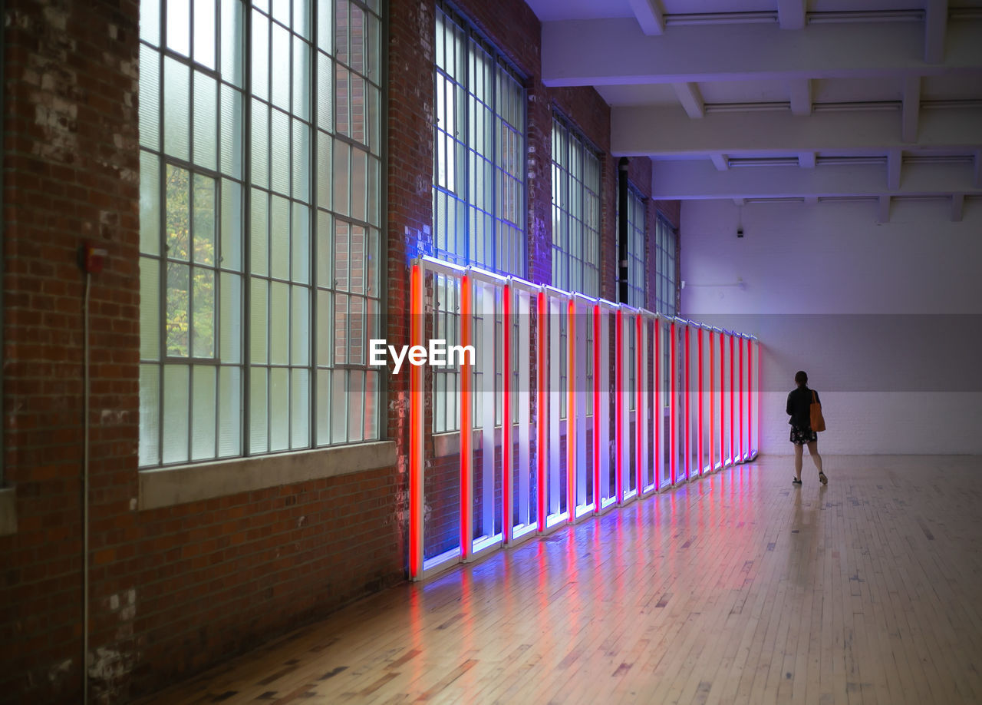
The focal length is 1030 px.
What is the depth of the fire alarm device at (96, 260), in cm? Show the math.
Edges: (90, 242), (90, 274)
Physical size ≈ 12.1 cm
Size in pixels = 274 − 242 = 32 px
Distance = focal length × physical size / size in pixels = 1030 × 12.1 / 32 = 389.5 cm
